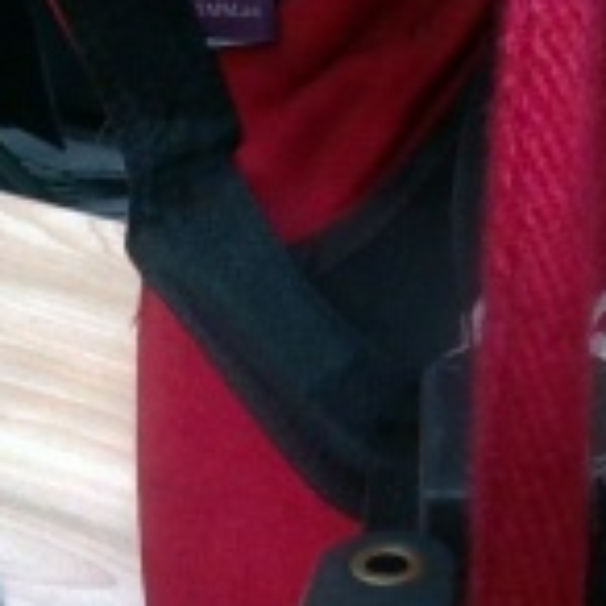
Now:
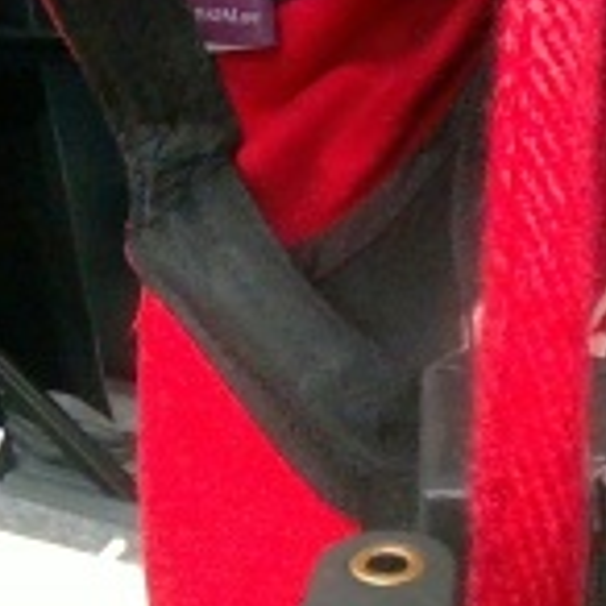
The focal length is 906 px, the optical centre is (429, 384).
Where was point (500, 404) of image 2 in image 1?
moved
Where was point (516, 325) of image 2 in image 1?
moved
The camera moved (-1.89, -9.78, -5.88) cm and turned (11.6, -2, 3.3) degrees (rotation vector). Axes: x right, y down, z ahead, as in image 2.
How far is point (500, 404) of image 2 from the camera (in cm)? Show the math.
In image 1: it moved, so can't triangulate
Estimated depth: about 7.1 cm
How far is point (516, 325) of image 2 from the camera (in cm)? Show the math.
In image 1: it moved, so can't triangulate
Estimated depth: about 7.0 cm
